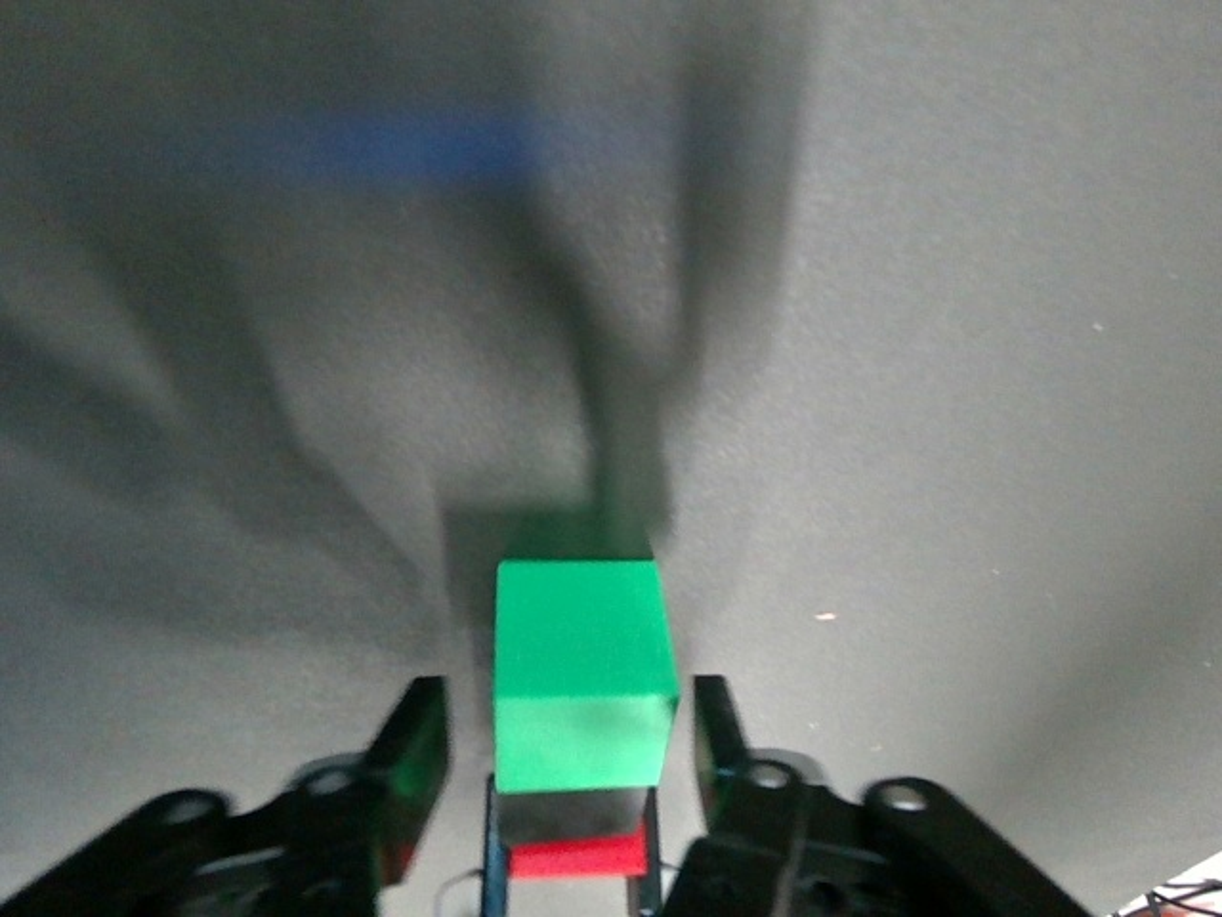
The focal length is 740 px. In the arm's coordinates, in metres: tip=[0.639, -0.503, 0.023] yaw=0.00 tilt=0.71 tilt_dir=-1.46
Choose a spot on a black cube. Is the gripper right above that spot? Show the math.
Black cube: at (573, 818)
Where the gripper would land: (570, 746)
Offset right in the picture ≈ -0.001 m
Offset up in the picture ≈ -0.012 m
Picture right, in the arm's axes = (cos(yaw), sin(yaw)) = (cos(0.00), sin(0.00)) = (1.000, 0.000)
Picture up, in the arm's axes = (-sin(yaw), cos(yaw)) = (0.000, 1.000)
Move = offset right × picture right + offset up × picture up = -0.001 × (1.000, 0.000) + (-0.012) × (0.000, 1.000) = (-0.001, -0.012) m
Target = tip + move = (0.639, -0.503) + (-0.001, -0.012) = (0.638, -0.515) m
Distance to move = √((-0.001)² + (-0.012)²) = 0.012 m
Lined up (within 0.02 m)? 0.012 < 0.02, so yes
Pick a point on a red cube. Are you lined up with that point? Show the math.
Red cube: at (573, 862)
Where the gripper would land: (570, 746)
Offset right in the picture ≈ -0.002 m
Offset up in the picture ≈ -0.027 m
Picture right, in the arm's axes = (cos(yaw), sin(yaw)) = (cos(0.00), sin(0.00)) = (1.000, 0.000)
Picture up, in the arm's axes = (-sin(yaw), cos(yaw)) = (0.000, 1.000)
Move = offset right × picture right + offset up × picture up = -0.002 × (1.000, 0.000) + (-0.027) × (0.000, 1.000) = (-0.002, -0.027) m
Target = tip + move = (0.639, -0.503) + (-0.002, -0.027) = (0.637, -0.530) m
Distance to move = √((-0.002)² + (-0.027)²) = 0.027 m
Lined up (within 0.02 m)? 0.027 ≥ 0.02, so no
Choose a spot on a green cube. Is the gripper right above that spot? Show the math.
Green cube: at (583, 658)
Where the gripper would land: (570, 746)
Offset right in the picture ≈ 0.005 m
Offset up in the picture ≈ 0.037 m
Picture right, in the arm's axes = (cos(yaw), sin(yaw)) = (cos(0.00), sin(0.00)) = (1.000, 0.000)
Picture up, in the arm's axes = (-sin(yaw), cos(yaw)) = (0.000, 1.000)
Move = offset right × picture right + offset up × picture up = 0.005 × (1.000, 0.000) + 0.037 × (0.000, 1.000) = (0.005, 0.037) m
Target = tip + move = (0.639, -0.503) + (0.005, 0.037) = (0.644, -0.466) m
Distance to move = √(0.005² + 0.037²) = 0.037 m
Lined up (within 0.02 m)? 0.037 ≥ 0.02, so no
